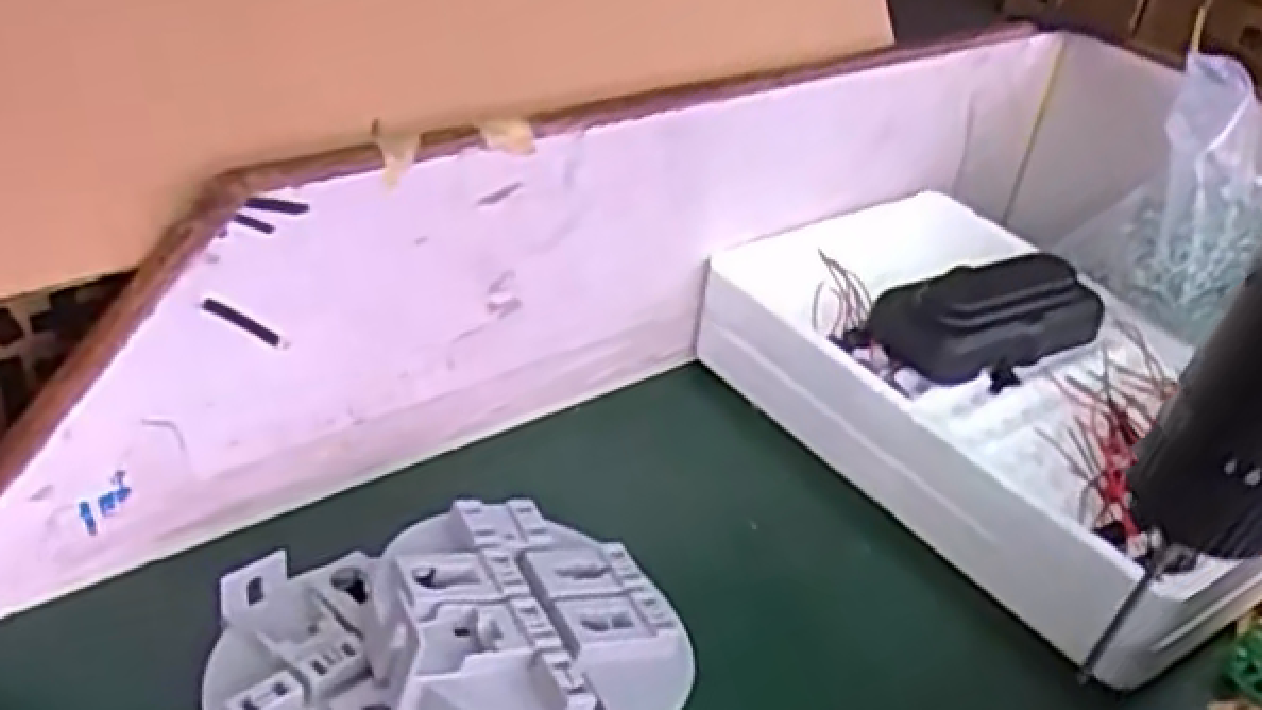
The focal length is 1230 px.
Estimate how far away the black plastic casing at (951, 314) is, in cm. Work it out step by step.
Endpoints: (844, 350), (1077, 271)
Actual size ≈ 10.4 cm
Apparent size = √((1077 − 844)² + (350 − 271)²) = 246 px
Distance = focal length × actual size / apparent size = 1230 × 10.4 / 246 = 52.0 cm
